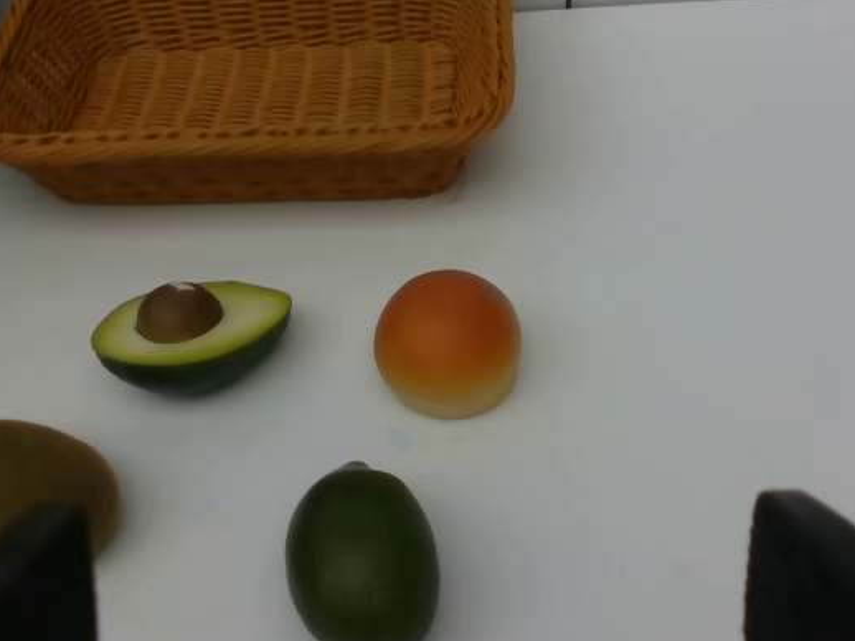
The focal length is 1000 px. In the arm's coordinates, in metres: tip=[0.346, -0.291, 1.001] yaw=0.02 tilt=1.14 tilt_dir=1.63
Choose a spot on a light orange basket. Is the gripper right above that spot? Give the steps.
Light orange basket: pixel (245, 164)
Spot straight below the gripper: below the picture
Gap right in the picture ≈ -0.089 m
Gap up in the picture ≈ 0.344 m
Picture right, in the arm's axes = (cos(yaw), sin(yaw)) = (cos(0.02), sin(0.02)) = (1.000, 0.020)
Picture up, in the arm's axes = (-sin(yaw), cos(yaw)) = (-0.020, 1.000)
Move = gap right × picture right + gap up × picture up = -0.089 × (1.000, 0.020) + 0.344 × (-0.020, 1.000) = (-0.096, 0.342) m
Target = tip + move = (0.346, -0.291) + (-0.096, 0.342) = (0.250, 0.051) m
Distance to move = √((-0.096)² + 0.342²) = 0.355 m
Lined up (within 0.02 m)? 0.355 ≥ 0.02, so no
